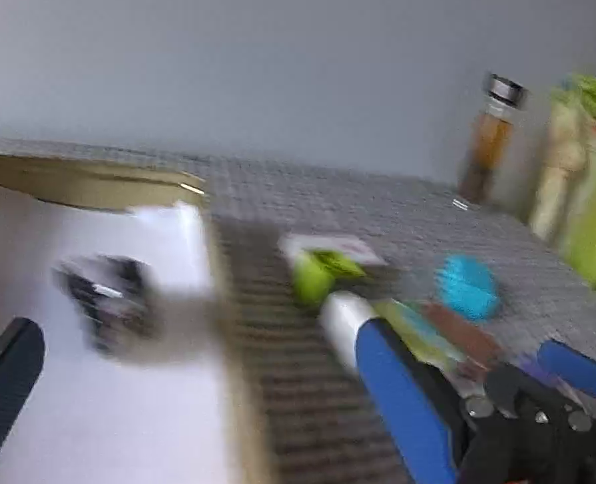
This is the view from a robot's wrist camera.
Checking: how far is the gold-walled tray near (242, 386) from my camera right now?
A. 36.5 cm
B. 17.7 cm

B.

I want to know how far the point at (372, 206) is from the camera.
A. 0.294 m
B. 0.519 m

B.

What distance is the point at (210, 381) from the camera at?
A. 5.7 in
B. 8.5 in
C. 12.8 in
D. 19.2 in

B.

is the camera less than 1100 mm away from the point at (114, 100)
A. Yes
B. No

A.

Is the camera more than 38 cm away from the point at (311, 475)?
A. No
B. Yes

A.

